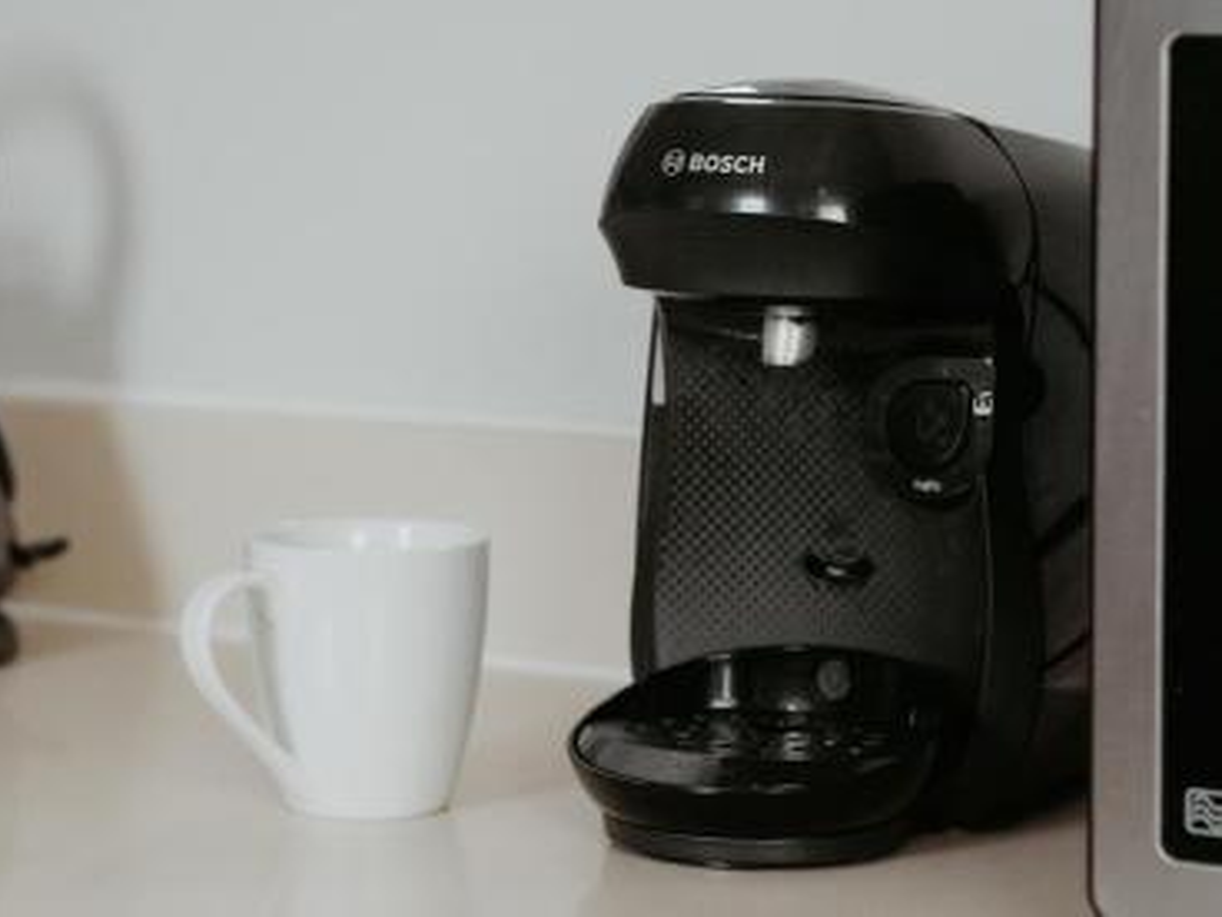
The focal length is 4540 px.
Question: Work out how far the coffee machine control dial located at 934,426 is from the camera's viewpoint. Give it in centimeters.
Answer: about 149.6 cm

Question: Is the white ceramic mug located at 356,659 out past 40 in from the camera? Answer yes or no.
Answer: yes

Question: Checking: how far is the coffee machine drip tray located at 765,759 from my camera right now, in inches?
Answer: about 57.9 in

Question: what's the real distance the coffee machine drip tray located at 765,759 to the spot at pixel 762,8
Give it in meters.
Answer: about 0.393 m

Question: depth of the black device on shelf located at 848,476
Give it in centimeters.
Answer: about 152.6 cm

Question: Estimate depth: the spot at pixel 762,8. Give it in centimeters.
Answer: about 176.1 cm

